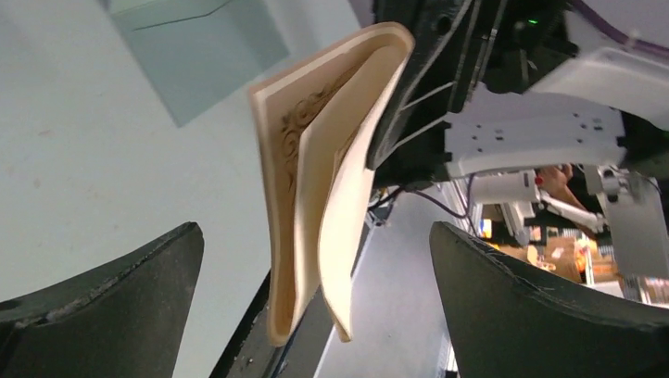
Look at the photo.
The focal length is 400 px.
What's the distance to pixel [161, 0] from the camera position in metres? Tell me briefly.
That's 0.375 m.

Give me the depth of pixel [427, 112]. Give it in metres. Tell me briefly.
I'd say 0.250 m.

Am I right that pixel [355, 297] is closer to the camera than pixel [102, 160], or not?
no

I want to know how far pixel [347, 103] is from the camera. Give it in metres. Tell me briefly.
Roughly 0.164 m from the viewpoint.

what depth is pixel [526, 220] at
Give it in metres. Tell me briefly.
1.572 m from the camera.

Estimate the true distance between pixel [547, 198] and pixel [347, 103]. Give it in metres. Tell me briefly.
1.407 m

